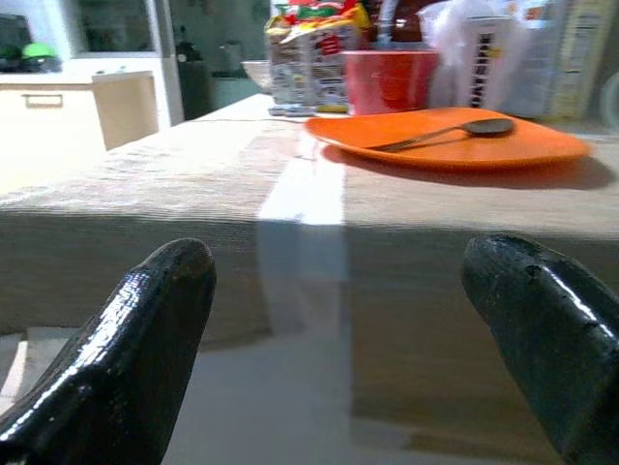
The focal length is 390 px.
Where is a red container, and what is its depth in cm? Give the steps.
Location: (392, 79)
Opposite edges: (345, 82), (430, 82)
Size in the image = 430 - 345 = 85 px
Actual size ≈ 10.3 cm
Depth = focal length * actual size / size in the image = 390 * 10.3 / 85 = 47.3 cm
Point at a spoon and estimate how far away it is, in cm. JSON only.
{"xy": [489, 126], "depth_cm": 37.3}
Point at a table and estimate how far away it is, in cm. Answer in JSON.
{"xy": [319, 281], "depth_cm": 19.7}
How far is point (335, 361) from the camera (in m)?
0.22
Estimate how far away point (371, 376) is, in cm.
22.6
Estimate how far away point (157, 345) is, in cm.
6.6
